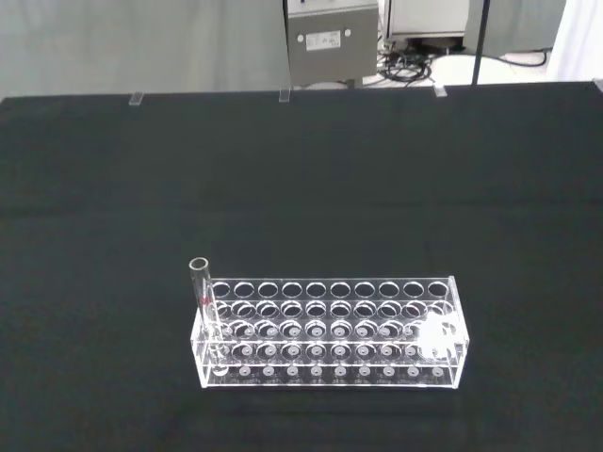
Can you tell how far the test tube at x=204, y=301 is from the camera? Report lengths in centimetres.
Answer: 51
Looking at this photo, what's the depth of the spot at pixel x=76, y=202? Report lengths in centimetres.
Answer: 79
Guess how far the spot at pixel x=527, y=153 is from the lens. Report lengths in centimetres.
Answer: 86
Please give distance of the test tube at x=204, y=301 from the spot at pixel x=397, y=72. Report lengths in centimetres.
Answer: 220
From where this photo was taken, how far away is the spot at pixel x=397, y=72? Report lengths in centimetres.
Answer: 252
How far off is the spot at pixel x=4, y=382 from whoever took this picture? Report lengths in centimetres.
Answer: 58
What's the front-to-back distance from the spot at pixel x=98, y=378 to the spot at pixel x=347, y=82, relative to the camera? Report lengths in centimetres.
Answer: 146
